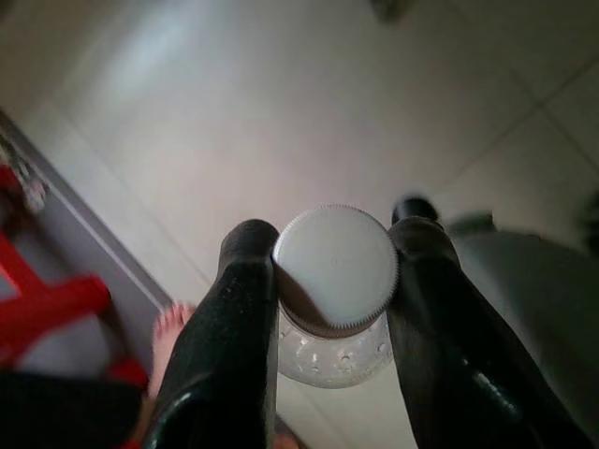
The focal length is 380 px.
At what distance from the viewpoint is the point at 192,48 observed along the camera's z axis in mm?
625

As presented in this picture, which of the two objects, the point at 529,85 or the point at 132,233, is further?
the point at 132,233

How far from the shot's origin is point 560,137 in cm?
54.7

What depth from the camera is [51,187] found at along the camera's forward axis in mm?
708

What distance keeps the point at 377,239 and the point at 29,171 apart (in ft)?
2.74

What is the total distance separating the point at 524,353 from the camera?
63 mm

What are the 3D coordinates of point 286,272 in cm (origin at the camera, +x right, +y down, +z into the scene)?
(-0.3, 1.0, 7.8)

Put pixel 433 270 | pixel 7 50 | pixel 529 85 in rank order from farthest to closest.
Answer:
pixel 7 50 > pixel 529 85 > pixel 433 270

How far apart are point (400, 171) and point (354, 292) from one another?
53.4 centimetres

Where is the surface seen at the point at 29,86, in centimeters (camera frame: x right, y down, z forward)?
(-53.9, -27.0, 74.5)

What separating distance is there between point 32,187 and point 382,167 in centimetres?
64.8

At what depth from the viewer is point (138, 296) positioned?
27.89 inches

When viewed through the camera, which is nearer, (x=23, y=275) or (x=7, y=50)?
(x=23, y=275)

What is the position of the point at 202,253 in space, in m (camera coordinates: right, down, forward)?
(-0.177, 0.054, 0.672)

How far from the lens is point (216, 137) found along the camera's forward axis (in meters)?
0.63

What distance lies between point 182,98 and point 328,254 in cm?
63.5

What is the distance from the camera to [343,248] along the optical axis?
3.12 inches

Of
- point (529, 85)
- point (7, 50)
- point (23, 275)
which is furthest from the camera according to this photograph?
point (7, 50)

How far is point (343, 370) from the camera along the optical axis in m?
0.11

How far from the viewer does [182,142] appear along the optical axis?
2.123 ft

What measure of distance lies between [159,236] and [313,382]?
0.63 metres

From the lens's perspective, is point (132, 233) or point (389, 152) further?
point (132, 233)
